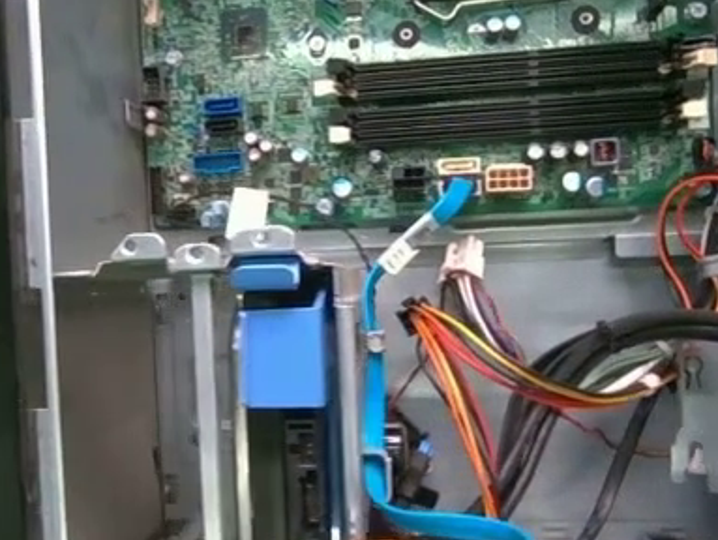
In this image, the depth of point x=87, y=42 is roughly 287 millimetres.
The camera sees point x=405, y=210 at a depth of 337 millimetres.
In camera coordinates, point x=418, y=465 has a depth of 327 millimetres.
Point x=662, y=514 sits 344 millimetres from the camera.
